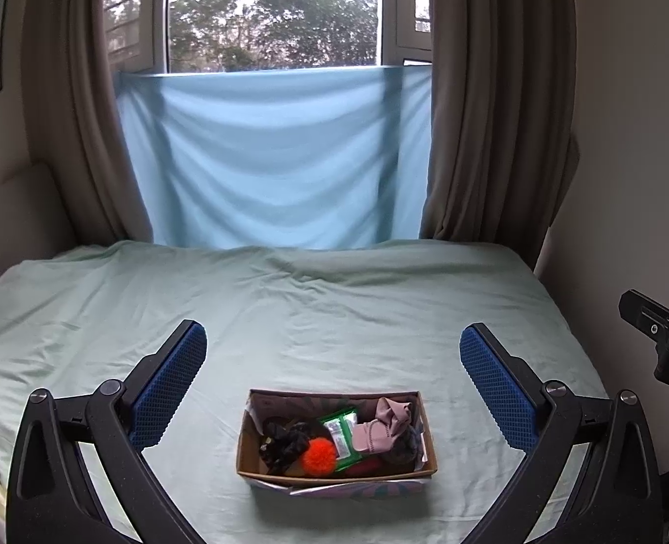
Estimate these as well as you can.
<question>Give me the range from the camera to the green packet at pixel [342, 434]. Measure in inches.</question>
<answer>18.6 inches.</answer>
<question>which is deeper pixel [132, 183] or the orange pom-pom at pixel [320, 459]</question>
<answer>Pixel [132, 183].</answer>
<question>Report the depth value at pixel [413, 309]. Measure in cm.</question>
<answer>81.5 centimetres.</answer>
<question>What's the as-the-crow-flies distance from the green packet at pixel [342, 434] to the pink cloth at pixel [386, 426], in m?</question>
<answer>0.077 metres.</answer>
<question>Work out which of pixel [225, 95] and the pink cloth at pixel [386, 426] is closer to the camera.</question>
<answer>The pink cloth at pixel [386, 426].</answer>
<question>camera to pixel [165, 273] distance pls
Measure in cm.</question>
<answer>92.1 centimetres.</answer>
